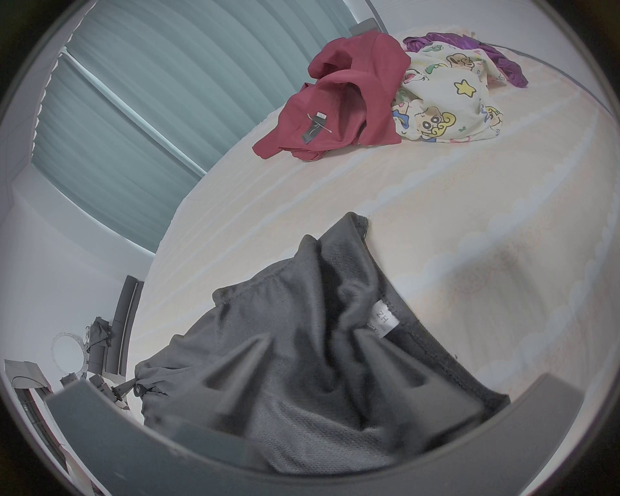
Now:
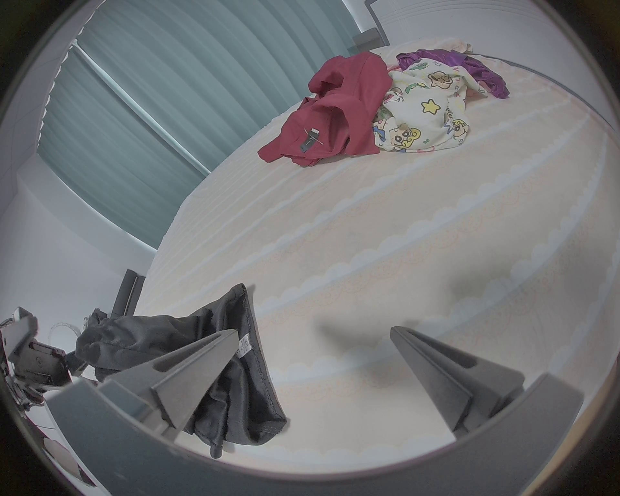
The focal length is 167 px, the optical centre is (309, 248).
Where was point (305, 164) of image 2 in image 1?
[309, 158]
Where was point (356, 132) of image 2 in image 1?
[375, 116]
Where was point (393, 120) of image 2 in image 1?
[418, 103]
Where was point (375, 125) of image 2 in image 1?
[395, 109]
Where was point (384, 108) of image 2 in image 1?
[404, 89]
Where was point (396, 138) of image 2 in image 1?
[424, 124]
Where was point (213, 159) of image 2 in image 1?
[211, 161]
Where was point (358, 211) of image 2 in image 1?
[385, 218]
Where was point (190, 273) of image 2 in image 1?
[183, 288]
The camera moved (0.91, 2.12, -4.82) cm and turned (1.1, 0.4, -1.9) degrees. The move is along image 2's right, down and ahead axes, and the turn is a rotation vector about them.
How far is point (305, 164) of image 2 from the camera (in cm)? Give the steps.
In image 1: (309, 158)
Lens distortion: too large to triangulate
Estimated depth ≈ 28.9 cm
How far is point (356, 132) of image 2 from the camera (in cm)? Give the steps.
In image 1: (375, 116)
Lens distortion: too large to triangulate
Estimated depth ≈ 19.4 cm
